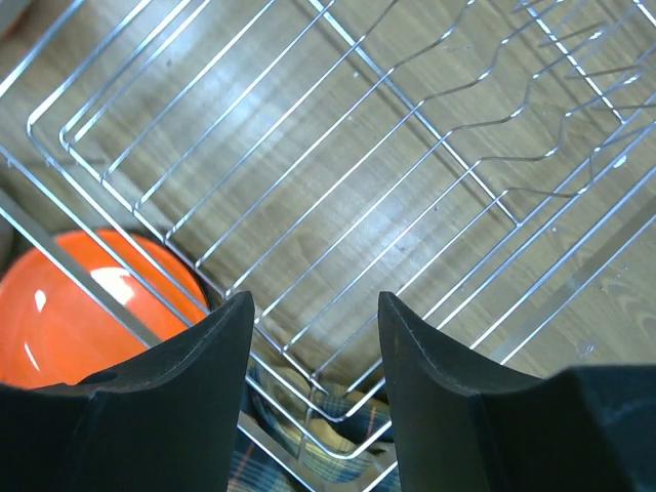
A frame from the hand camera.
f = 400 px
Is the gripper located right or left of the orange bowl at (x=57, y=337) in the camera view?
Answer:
right
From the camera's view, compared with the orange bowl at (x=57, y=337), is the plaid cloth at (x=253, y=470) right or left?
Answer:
right
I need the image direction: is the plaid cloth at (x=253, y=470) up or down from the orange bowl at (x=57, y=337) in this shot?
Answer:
down
